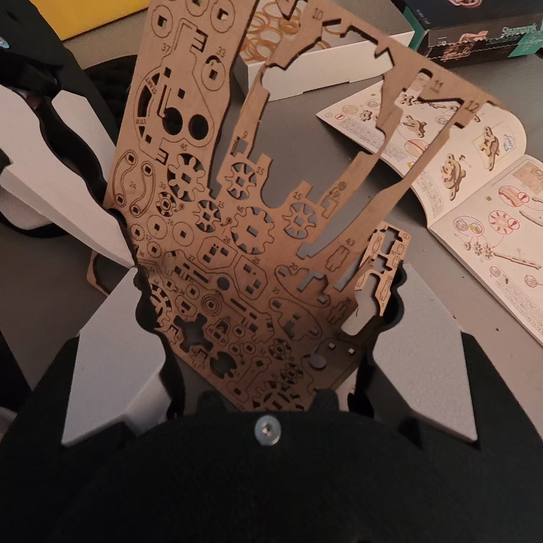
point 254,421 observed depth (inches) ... 2
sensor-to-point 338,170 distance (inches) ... 8
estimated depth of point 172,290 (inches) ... 5
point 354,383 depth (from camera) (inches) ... 6
